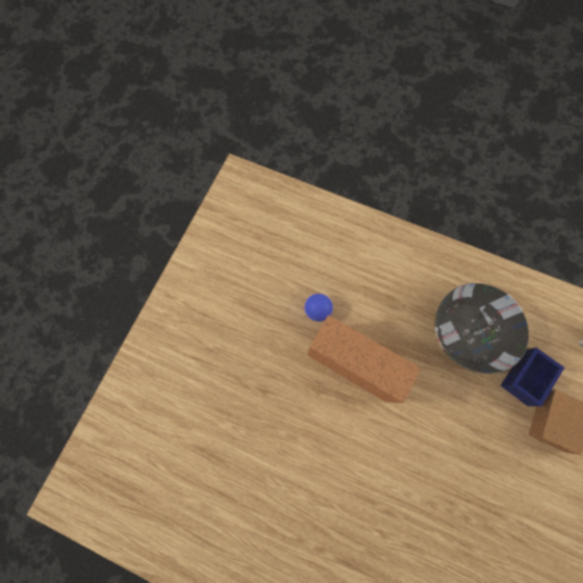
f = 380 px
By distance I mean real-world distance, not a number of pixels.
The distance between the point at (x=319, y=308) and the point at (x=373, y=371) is 16 cm.
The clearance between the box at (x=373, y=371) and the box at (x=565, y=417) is 26 cm.
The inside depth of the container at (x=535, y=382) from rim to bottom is 4 cm.
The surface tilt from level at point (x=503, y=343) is 52°.
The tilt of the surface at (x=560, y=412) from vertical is 90°.
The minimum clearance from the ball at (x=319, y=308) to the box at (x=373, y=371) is 1 cm.
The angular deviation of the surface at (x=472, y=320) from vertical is 90°.
